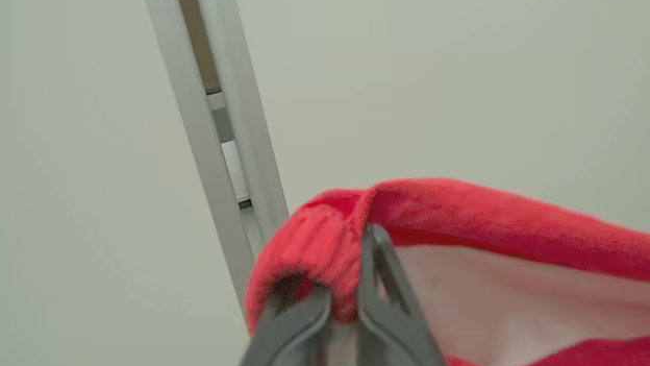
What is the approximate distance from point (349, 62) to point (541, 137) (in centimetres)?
33.8

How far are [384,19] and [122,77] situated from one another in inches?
11.85

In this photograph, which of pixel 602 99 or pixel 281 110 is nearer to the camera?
pixel 281 110

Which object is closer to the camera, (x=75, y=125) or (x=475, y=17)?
(x=75, y=125)

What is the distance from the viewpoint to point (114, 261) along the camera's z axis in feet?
1.681

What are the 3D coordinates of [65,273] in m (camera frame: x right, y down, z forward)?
(-0.255, 0.089, 0.493)

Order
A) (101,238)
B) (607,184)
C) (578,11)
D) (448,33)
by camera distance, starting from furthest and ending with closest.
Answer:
(607,184)
(578,11)
(448,33)
(101,238)

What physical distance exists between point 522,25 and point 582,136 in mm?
214

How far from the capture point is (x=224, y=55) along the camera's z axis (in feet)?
1.731

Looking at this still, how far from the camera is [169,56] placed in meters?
0.506

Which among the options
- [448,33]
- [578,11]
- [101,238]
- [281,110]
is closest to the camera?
[101,238]

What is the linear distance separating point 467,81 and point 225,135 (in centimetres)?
32.8

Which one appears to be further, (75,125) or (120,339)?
(120,339)

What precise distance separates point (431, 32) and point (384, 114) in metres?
0.118

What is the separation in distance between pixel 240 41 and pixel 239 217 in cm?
18.8

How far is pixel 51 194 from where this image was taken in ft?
1.566

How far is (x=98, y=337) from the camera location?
1.694 ft

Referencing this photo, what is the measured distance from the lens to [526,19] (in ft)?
2.304

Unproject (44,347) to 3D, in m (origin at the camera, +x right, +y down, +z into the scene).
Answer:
(-0.280, 0.164, 0.494)

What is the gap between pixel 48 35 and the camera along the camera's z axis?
1.493 feet

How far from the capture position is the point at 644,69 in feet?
2.739

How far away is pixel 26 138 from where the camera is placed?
0.461 meters

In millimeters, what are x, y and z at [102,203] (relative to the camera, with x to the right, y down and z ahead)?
(-219, 20, 499)
